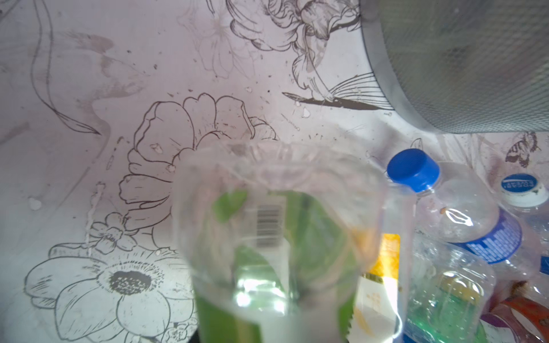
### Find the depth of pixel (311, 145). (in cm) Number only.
15.6

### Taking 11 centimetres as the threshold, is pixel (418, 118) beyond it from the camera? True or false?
true

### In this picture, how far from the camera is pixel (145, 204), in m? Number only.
0.121

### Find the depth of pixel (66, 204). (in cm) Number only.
10.9

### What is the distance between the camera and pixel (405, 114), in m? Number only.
0.178

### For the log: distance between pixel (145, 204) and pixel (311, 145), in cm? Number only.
12.4

